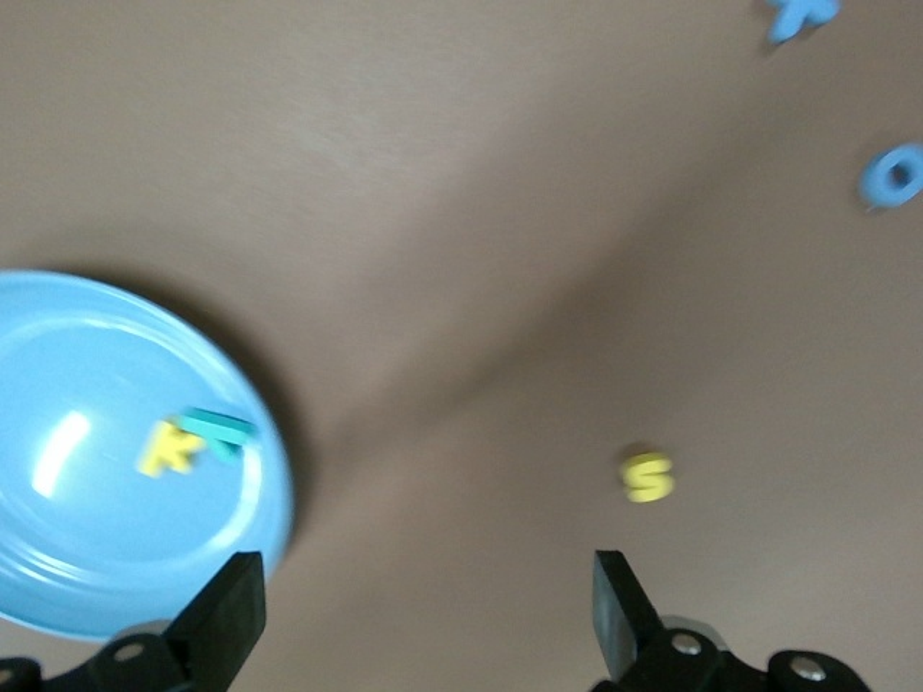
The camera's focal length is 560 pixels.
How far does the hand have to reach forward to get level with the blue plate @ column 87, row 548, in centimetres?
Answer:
Around 12.8 cm
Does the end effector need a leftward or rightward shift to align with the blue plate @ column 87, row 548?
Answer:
Left
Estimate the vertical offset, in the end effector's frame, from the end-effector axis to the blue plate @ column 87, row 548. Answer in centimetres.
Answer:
Down: 5.5 cm
